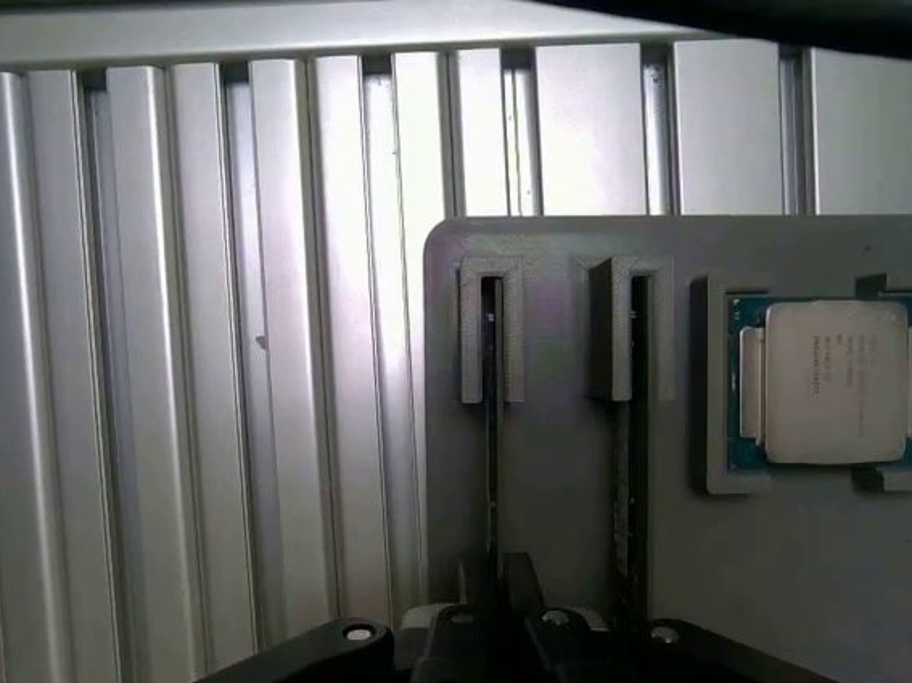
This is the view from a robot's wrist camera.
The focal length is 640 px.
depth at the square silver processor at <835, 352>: 16.3 cm
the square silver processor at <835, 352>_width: 3.8 cm
